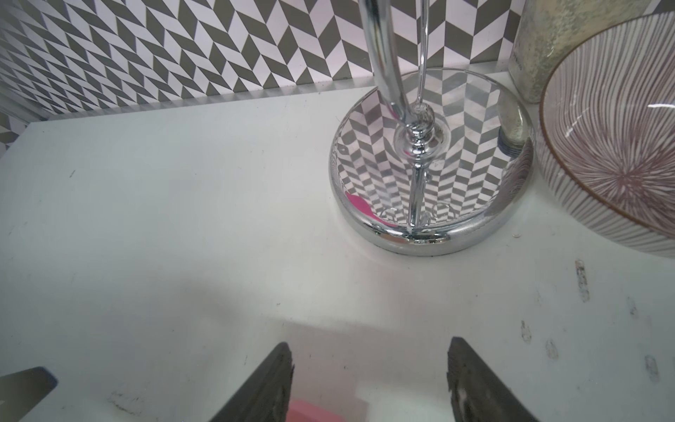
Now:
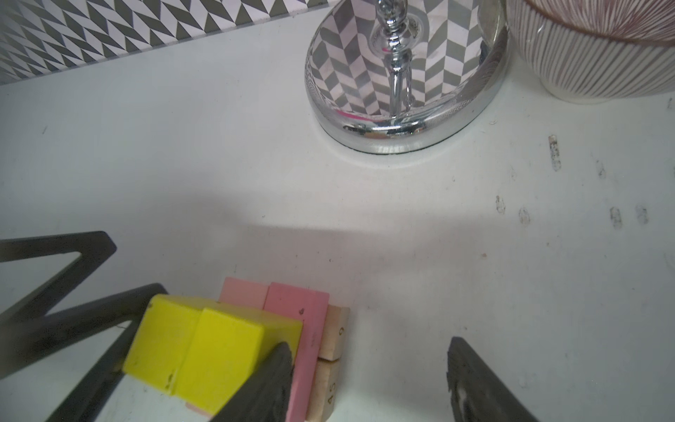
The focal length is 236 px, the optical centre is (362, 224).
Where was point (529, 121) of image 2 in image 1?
[554, 240]
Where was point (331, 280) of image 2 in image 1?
[346, 393]
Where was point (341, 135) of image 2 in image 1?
[361, 229]
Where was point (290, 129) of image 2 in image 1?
[310, 209]
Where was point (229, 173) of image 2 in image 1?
[245, 248]
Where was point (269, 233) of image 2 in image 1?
[283, 325]
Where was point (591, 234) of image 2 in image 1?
[622, 382]
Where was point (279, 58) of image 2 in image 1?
[303, 131]
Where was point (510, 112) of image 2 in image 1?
[534, 227]
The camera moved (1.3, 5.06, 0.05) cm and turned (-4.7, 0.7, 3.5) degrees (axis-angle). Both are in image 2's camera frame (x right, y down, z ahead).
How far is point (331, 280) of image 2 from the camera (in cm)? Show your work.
Same point in image 1: (346, 393)
Lens distortion: small, but non-square pixels can throw off triangulation
Estimated depth ≈ 14.9 cm
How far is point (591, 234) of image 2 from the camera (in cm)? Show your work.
Same point in image 1: (622, 382)
Lens distortion: small, but non-square pixels can throw off triangulation
Estimated depth ≈ 12.0 cm
